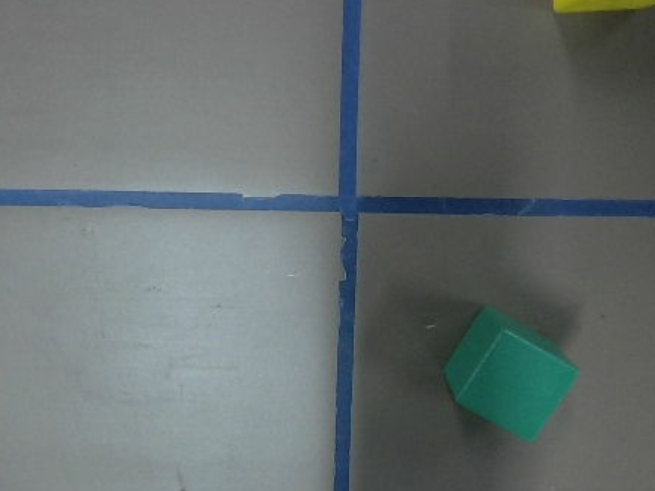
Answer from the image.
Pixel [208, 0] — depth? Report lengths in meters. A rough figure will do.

0.39 meters from the camera.

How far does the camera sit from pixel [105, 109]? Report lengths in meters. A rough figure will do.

About 0.40 meters.

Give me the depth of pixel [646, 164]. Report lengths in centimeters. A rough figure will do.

That's 40 centimeters.

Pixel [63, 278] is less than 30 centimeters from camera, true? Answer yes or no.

No.

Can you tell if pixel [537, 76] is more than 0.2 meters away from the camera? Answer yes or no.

Yes.

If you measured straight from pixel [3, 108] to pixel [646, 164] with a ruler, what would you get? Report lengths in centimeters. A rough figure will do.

They're about 37 centimeters apart.

